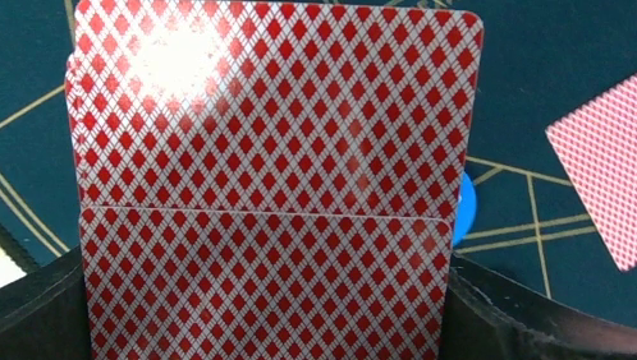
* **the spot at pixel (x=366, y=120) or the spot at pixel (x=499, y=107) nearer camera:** spot at pixel (x=366, y=120)
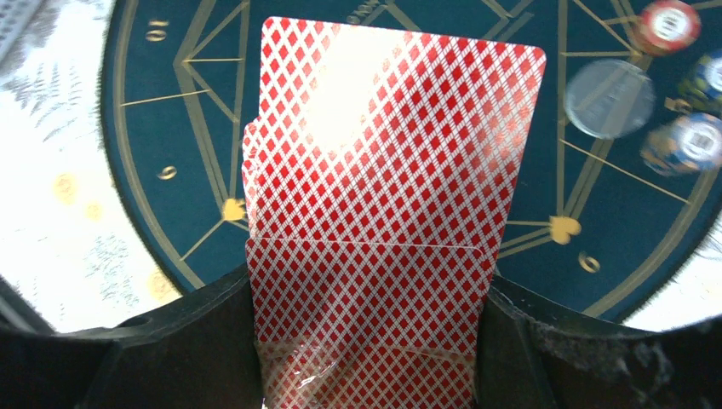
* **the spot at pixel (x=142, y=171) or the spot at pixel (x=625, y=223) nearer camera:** spot at pixel (x=625, y=223)
